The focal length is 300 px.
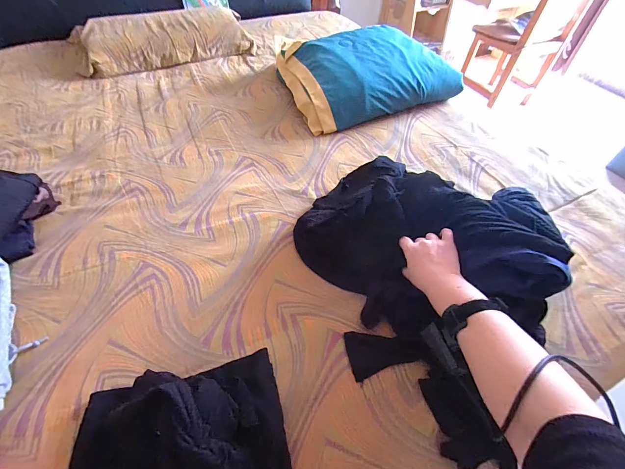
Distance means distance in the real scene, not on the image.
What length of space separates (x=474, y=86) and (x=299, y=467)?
2.332 meters

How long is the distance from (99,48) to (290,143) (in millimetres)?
867

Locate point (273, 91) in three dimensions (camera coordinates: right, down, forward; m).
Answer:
(-0.148, -0.542, 1.138)

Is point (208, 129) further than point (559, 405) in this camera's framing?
Yes

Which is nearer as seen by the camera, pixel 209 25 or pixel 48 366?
pixel 48 366

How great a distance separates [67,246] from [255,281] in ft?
1.410

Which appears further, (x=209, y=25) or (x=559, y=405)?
(x=209, y=25)

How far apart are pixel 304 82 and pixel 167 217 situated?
636 mm

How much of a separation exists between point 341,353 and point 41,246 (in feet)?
2.241

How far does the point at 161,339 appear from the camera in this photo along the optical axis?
0.540 meters

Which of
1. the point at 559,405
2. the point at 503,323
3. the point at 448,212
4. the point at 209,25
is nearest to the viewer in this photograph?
the point at 559,405

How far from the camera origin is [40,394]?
0.482m

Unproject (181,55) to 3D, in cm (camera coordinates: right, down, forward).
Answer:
(-54.2, -74.2, 124.2)

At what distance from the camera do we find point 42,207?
2.273 feet

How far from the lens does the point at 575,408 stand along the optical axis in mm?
257

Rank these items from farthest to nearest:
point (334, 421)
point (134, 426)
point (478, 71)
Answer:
point (478, 71) → point (334, 421) → point (134, 426)

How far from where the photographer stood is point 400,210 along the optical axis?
1.907 ft

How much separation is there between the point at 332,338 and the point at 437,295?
0.695 feet

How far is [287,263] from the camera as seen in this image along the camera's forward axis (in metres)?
0.649

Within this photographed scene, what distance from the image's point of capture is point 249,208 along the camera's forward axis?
0.751m

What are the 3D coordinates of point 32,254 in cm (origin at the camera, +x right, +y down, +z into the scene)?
(-59.6, 4.3, 63.8)

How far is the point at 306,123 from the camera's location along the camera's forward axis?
3.265 ft

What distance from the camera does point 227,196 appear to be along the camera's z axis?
775 mm
